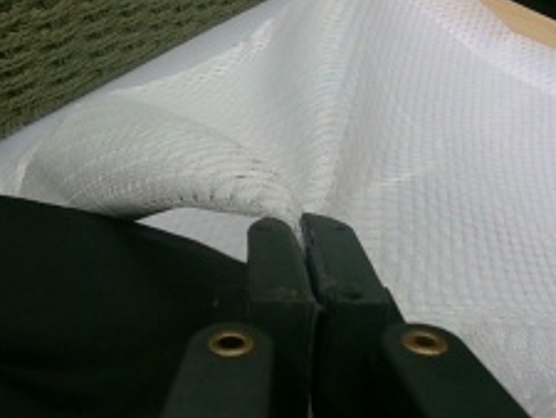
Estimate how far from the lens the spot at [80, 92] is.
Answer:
From the lens, the spot at [80, 92] is about 13.1 in away.
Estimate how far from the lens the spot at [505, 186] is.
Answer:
From the lens, the spot at [505, 186] is about 12.1 in away.
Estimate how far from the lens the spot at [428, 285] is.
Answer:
From the lens, the spot at [428, 285] is about 10.2 in away.
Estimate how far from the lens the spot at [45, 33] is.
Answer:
From the lens, the spot at [45, 33] is about 11.5 in away.
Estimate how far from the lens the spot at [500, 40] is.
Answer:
From the lens, the spot at [500, 40] is about 15.7 in away.
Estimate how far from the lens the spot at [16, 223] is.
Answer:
From the lens, the spot at [16, 223] is about 6.1 in away.
